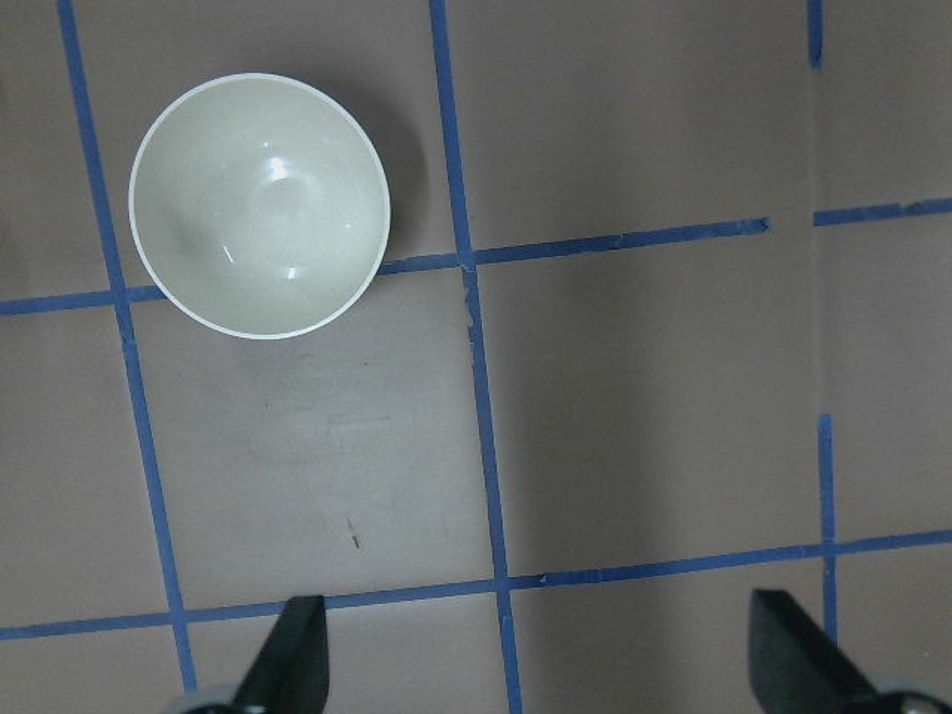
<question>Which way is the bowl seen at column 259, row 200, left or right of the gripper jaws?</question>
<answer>left</answer>
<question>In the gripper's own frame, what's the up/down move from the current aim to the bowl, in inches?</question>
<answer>up: 5.2 inches</answer>
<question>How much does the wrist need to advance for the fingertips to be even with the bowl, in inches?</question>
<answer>12.6 inches</answer>
